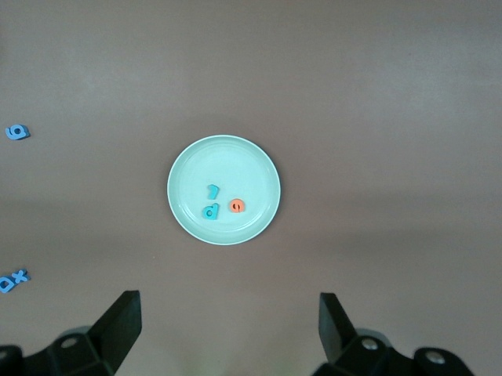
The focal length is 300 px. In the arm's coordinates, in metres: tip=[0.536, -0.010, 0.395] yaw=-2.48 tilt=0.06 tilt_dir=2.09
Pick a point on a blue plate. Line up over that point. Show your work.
Blue plate: pixel (227, 162)
Going straight down, the gripper lands at: (246, 184)
Error right in the image ≈ -0.033 m
Error up in the image ≈ 0.039 m
Image right, in the arm's axes = (cos(yaw), sin(yaw)) = (cos(-2.48), sin(-2.48)) = (-0.789, -0.614)
Image up, in the arm's axes = (-sin(yaw), cos(yaw)) = (0.614, -0.789)
Move = error right * image right + error up * image up = -0.033 * (-0.789, -0.614) + 0.039 * (0.614, -0.789) = (0.050, -0.011) m
New position = tip + move = (0.536, -0.010) + (0.050, -0.011) = (0.586, -0.021) m
Distance to move = sqrt(0.050^2 + (-0.011)^2) = 0.051 m
Lined up already (within 0.02 m)? 0.051 >= 0.02, so no
